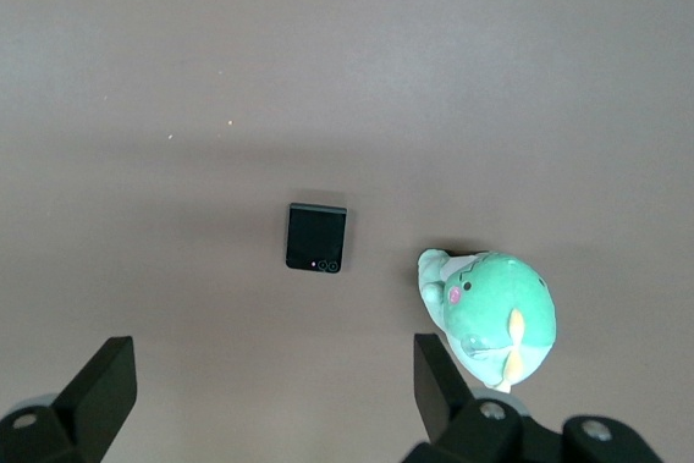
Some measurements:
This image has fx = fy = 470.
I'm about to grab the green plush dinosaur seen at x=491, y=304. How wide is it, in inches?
4.0 in.
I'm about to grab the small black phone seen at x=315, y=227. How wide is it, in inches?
2.8 in.
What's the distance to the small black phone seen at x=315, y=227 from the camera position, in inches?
23.3 in.
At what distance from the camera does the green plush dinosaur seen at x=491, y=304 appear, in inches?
16.7 in.
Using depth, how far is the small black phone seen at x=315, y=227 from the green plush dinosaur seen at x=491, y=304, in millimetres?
233 mm.
